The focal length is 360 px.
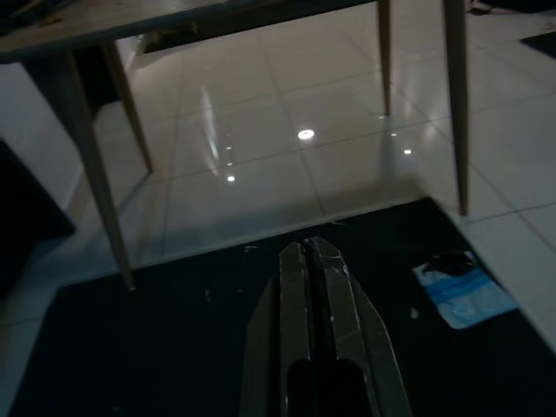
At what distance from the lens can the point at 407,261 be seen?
3.225ft

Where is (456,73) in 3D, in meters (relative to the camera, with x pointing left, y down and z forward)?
(-0.415, -0.323, 0.847)

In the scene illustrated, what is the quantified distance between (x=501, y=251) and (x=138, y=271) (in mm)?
1059

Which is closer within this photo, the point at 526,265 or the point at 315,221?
the point at 526,265

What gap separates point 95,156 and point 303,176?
2.322ft

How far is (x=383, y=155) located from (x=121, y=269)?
0.966 m

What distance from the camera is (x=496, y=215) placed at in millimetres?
1051

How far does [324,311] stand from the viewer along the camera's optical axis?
7.6cm

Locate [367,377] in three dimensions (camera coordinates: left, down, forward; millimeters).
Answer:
(-15, 30, 64)

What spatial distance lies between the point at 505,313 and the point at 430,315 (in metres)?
0.168

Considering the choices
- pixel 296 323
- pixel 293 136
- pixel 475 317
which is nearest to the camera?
pixel 296 323

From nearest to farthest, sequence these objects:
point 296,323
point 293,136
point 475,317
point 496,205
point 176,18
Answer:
point 296,323
point 176,18
point 475,317
point 496,205
point 293,136

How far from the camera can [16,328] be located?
1038mm

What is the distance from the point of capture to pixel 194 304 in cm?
99.3

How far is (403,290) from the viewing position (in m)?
0.922

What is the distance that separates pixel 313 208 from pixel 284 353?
3.703ft

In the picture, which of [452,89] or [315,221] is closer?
[452,89]

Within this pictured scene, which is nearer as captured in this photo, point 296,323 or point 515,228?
point 296,323

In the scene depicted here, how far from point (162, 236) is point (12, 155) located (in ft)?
1.674

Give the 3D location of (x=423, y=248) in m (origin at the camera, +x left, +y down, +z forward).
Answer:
(-0.397, 0.111, 1.005)

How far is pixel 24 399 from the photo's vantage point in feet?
2.895

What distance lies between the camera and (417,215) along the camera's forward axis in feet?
3.577

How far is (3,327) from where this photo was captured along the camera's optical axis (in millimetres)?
1049
